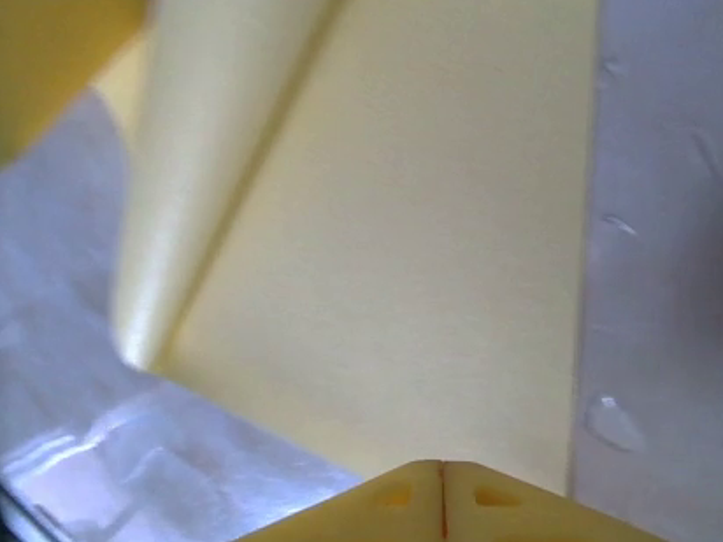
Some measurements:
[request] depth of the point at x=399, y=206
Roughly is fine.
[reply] It's about 10 cm away.
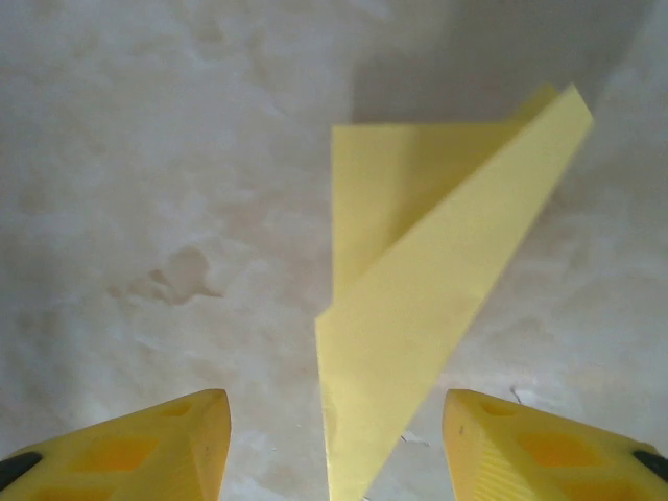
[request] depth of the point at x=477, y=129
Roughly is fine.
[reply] It's about 13 cm away.
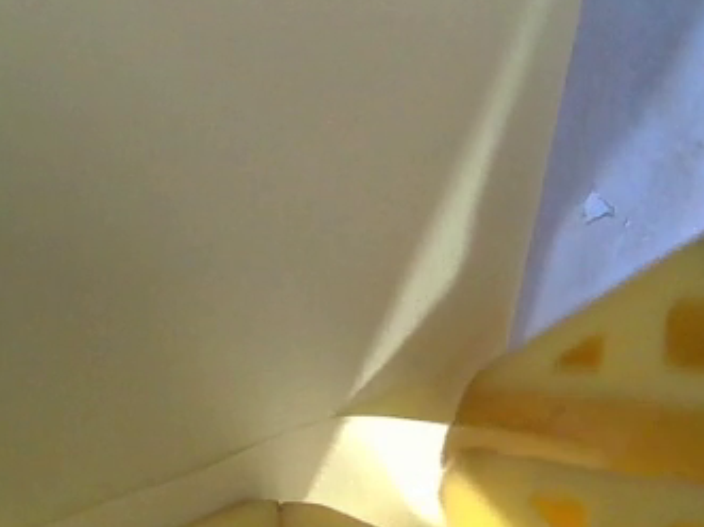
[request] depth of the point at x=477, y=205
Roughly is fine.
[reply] It's about 11 cm away.
